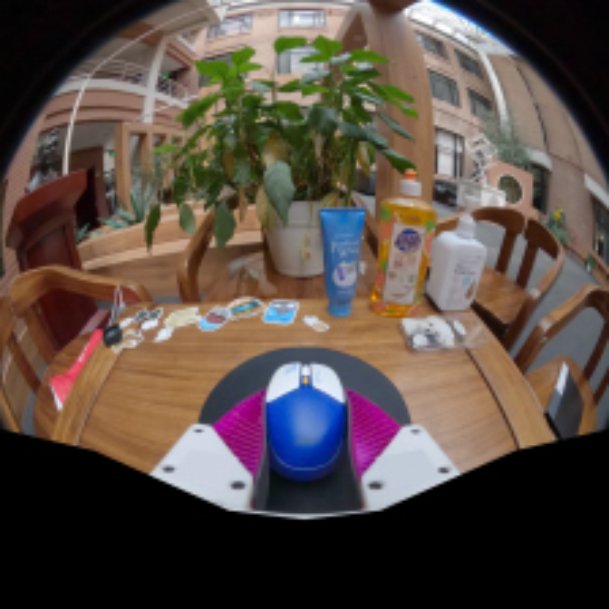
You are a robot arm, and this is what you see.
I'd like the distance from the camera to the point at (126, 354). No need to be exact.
About 280 millimeters
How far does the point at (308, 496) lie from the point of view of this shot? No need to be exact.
About 146 millimeters
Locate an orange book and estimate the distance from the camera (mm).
I can't spot any orange book.
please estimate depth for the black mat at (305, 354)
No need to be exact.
About 289 millimeters
